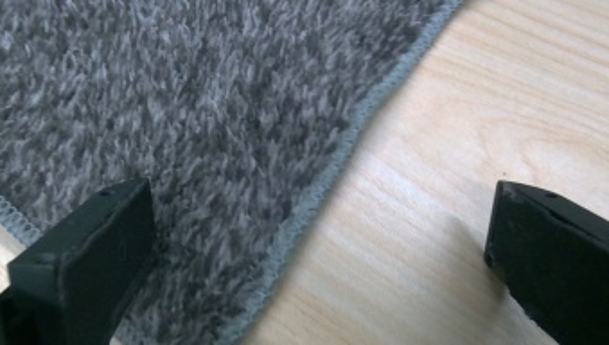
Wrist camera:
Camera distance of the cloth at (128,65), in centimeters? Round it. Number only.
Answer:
11
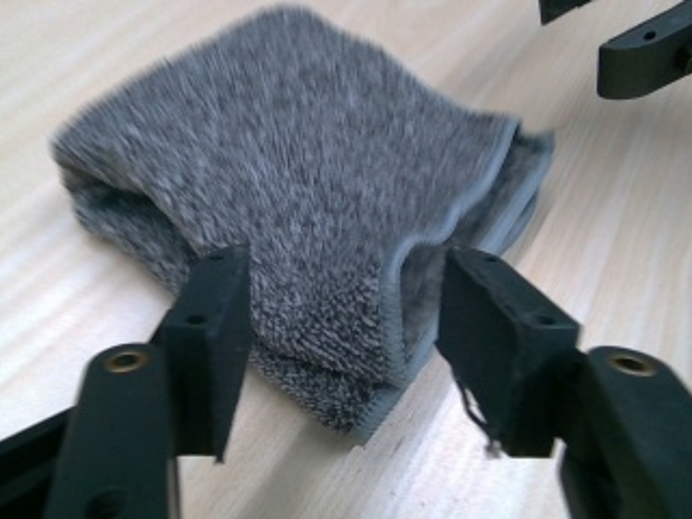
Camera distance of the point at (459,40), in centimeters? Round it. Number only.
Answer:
28
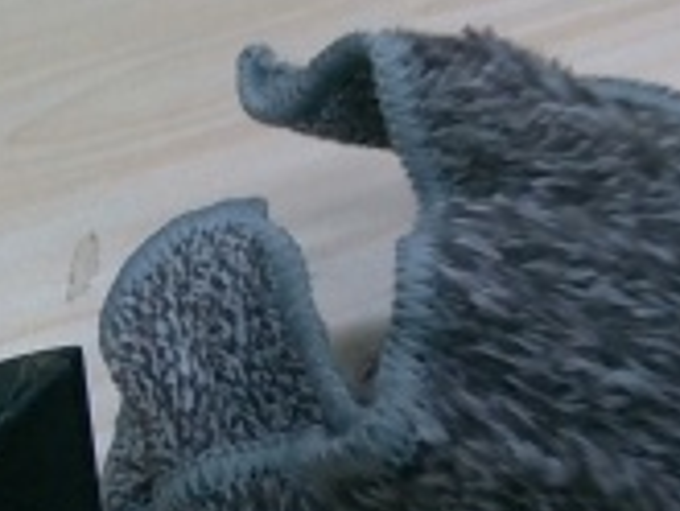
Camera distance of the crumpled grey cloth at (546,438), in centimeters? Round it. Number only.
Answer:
9
